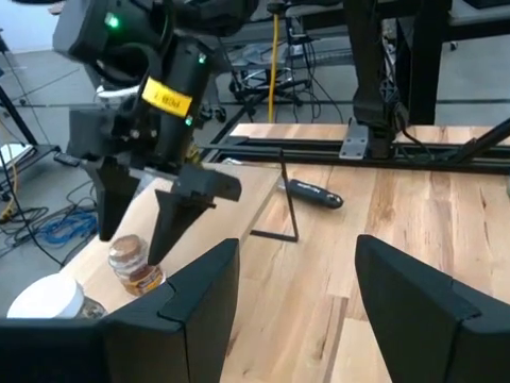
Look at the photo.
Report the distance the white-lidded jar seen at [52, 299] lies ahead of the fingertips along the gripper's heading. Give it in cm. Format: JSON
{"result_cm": 9.5}
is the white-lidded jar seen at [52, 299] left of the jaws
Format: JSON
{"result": true}
